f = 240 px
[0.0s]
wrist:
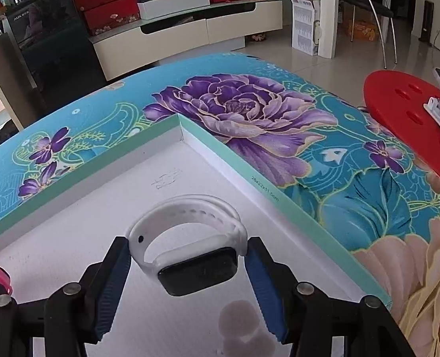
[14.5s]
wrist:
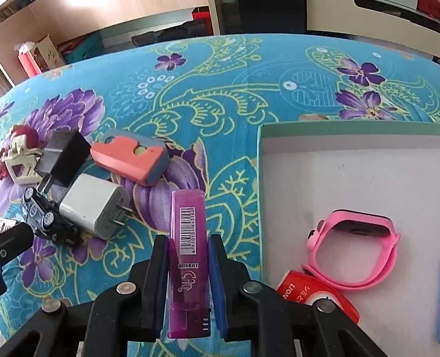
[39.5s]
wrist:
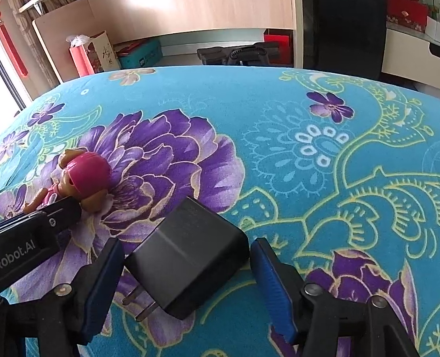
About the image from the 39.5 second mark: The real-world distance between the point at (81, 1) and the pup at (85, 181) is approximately 157 cm.
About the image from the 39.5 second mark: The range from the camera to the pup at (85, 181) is 14 cm.
